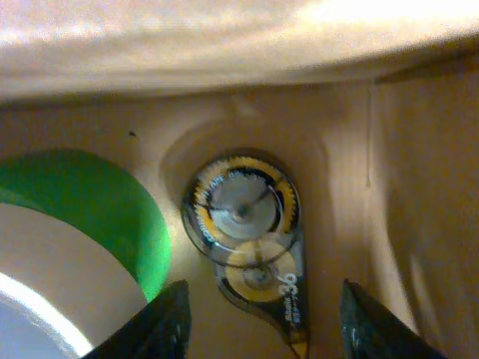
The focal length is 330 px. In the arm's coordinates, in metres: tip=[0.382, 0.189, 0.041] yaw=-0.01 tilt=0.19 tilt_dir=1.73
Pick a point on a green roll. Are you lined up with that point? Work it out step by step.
Green roll: pixel (66, 183)
Where the gripper would land: (270, 235)
Offset right in the picture ≈ -0.068 m
Offset up in the picture ≈ 0.028 m
Picture right, in the arm's axes = (cos(yaw), sin(yaw)) = (cos(-0.01), sin(-0.01)) = (1.000, -0.010)
Picture up, in the arm's axes = (-sin(yaw), cos(yaw)) = (0.010, 1.000)
Move = offset right × picture right + offset up × picture up = -0.068 × (1.000, -0.010) + 0.028 × (0.010, 1.000) = (-0.068, 0.029) m
New position = tip + move = (0.382, 0.189) + (-0.068, 0.029) = (0.314, 0.218) m
Distance to move = √((-0.068)² + 0.029²) = 0.074 m
Lined up (within 0.02 m)? 0.074 ≥ 0.02, so no
